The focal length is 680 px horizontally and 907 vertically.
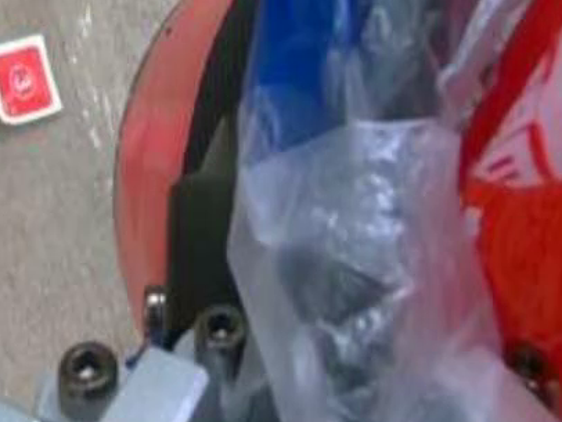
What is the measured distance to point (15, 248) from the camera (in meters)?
0.470

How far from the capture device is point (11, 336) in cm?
46.1

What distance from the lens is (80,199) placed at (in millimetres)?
504

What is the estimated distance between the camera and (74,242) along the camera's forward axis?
0.496 m

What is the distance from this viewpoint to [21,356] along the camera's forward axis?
1.521ft

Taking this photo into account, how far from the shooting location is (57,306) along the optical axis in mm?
482
